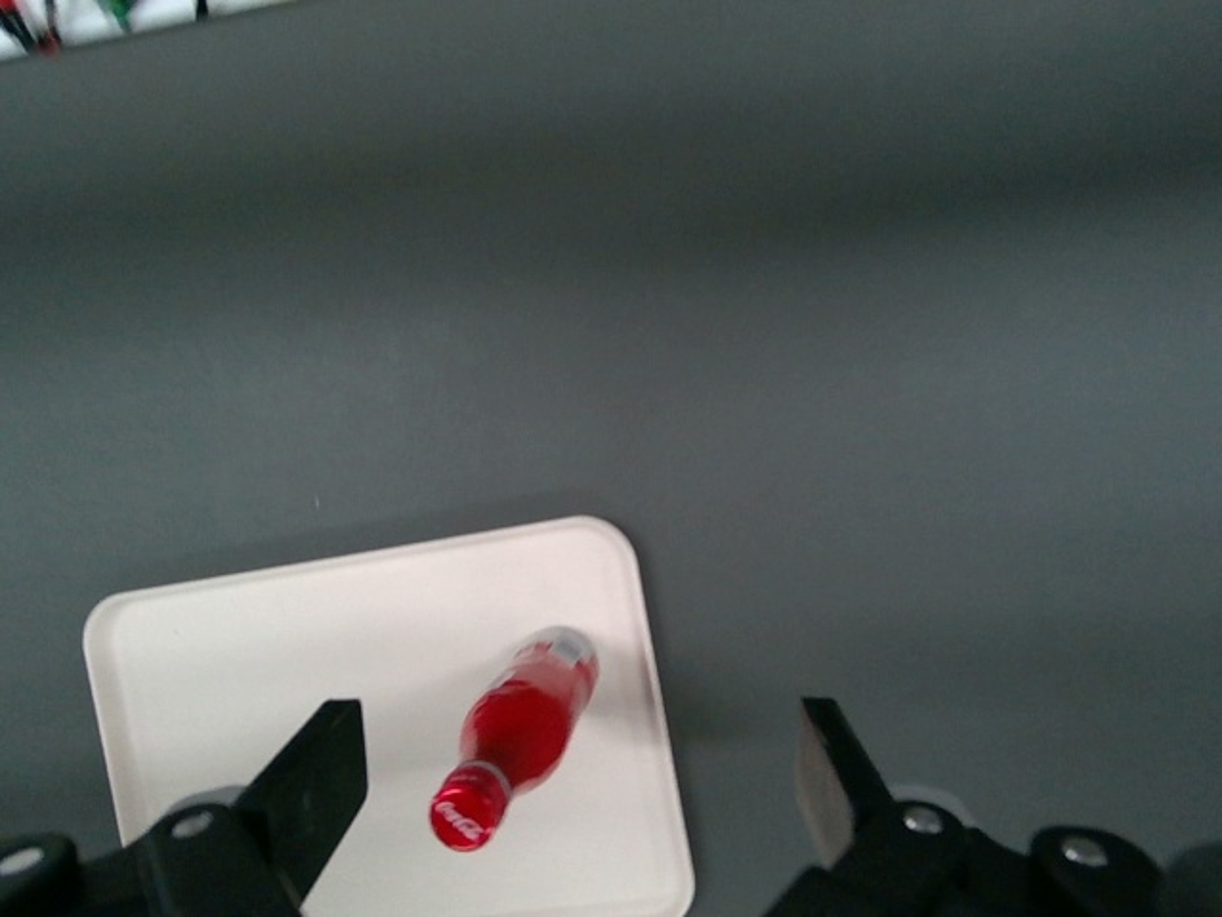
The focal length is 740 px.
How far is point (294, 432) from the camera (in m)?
0.471
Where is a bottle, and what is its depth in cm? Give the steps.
Location: (520, 726)
Opposite edges: (469, 717), (557, 761)
Apparent size = sqrt((557 - 469)^2 + (761 - 717)^2) = 98 px
True size: about 4.7 cm
Distance = focal length * true size / apparent size = 740 * 4.7 / 98 = 35.5 cm
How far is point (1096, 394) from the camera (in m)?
0.427
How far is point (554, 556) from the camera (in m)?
0.457
